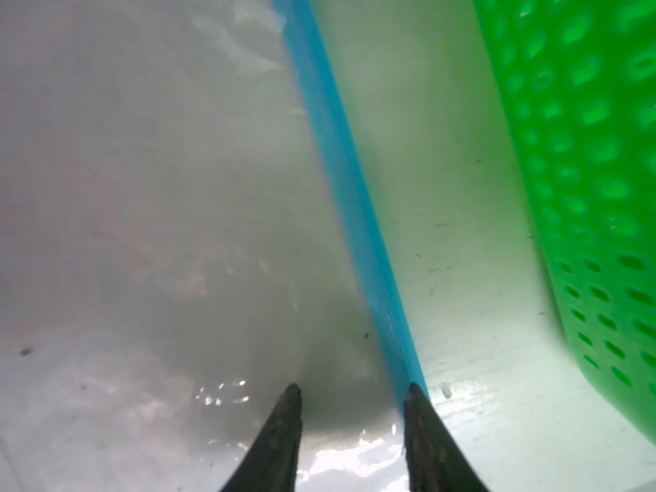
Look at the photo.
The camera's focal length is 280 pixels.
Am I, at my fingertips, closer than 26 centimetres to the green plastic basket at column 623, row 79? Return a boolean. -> true
